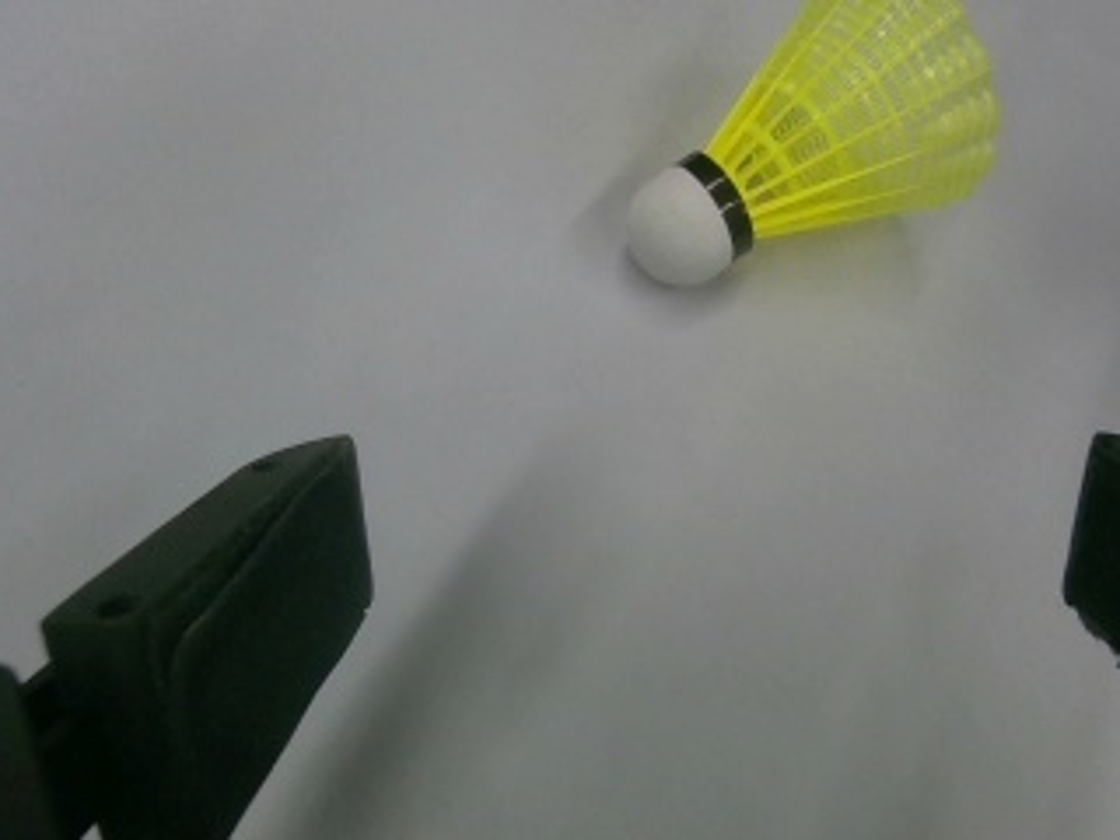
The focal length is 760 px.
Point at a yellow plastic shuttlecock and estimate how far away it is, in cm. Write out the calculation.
Location: (855, 138)
Edges: (663, 172), (989, 65)
Size in the image = √((989 - 663)² + (172 - 65)²) = 343 px
Physical size ≈ 7.3 cm
Distance = focal length × physical size / size in the image = 760 × 7.3 / 343 = 16.2 cm
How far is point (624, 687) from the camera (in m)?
0.147
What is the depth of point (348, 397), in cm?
15.5
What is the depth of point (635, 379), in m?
0.174
